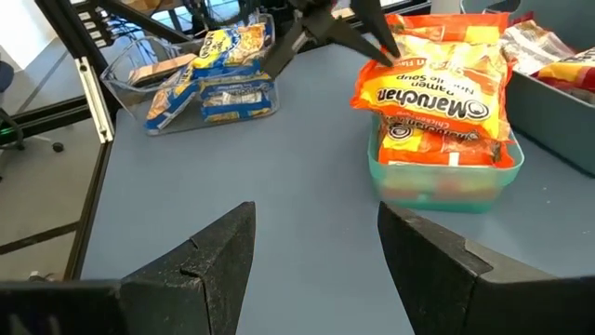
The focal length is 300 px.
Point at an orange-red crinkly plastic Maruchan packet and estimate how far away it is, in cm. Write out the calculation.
Position in the image: (439, 91)
Edge pixels: (359, 75), (509, 77)
Apparent span = sqrt((509 - 359)^2 + (77 - 75)^2) = 150 px
Real span ≈ 14.1 cm
Depth = focal length * real span / apparent span = 300 * 14.1 / 150 = 28.2 cm
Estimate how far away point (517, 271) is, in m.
0.060
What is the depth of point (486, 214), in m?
0.289
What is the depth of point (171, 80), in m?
0.480
